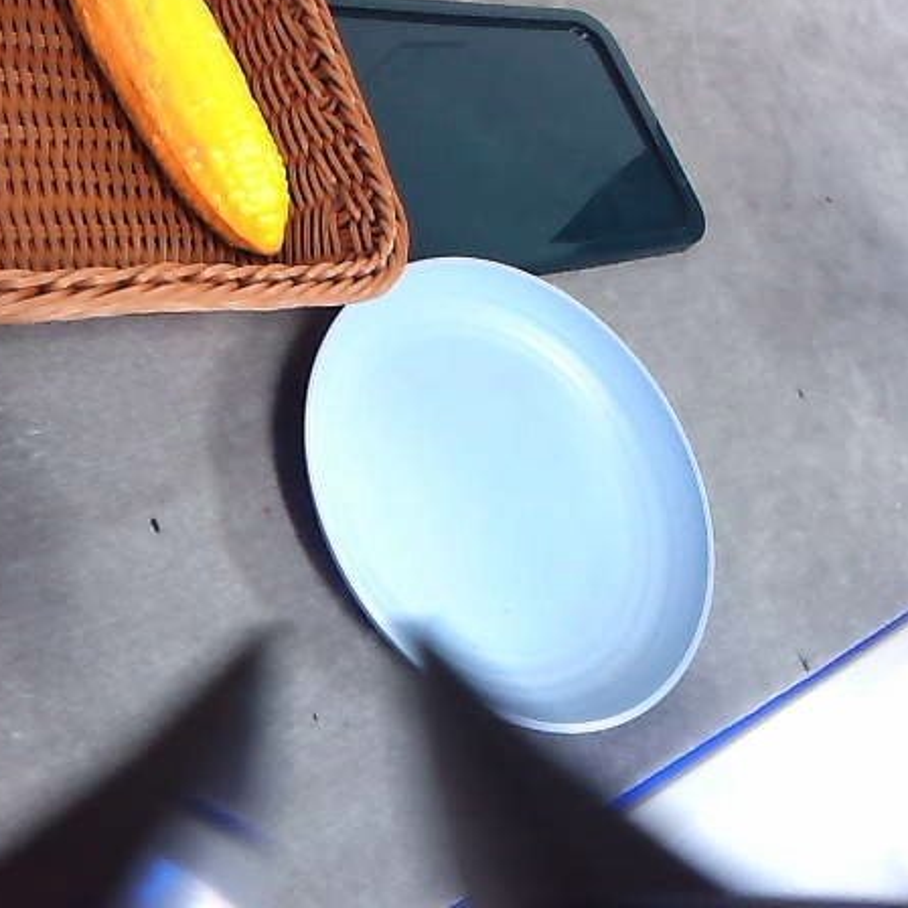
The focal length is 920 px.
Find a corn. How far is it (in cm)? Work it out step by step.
Location: (179, 84)
Endpoints: (130, 118), (237, 65)
Size in the image = √((237 − 130)² + (118 − 65)²) = 119 px
True size ≈ 4.4 cm
Depth = focal length × true size ÷ size in the image = 920 × 4.4 ÷ 119 = 34.0 cm
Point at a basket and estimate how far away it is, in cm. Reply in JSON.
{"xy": [86, 286], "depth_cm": 26.8}
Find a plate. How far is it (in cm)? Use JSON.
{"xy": [503, 489], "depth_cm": 39.9}
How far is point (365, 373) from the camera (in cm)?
37.9
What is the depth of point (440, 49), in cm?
49.2
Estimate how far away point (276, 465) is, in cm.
35.1
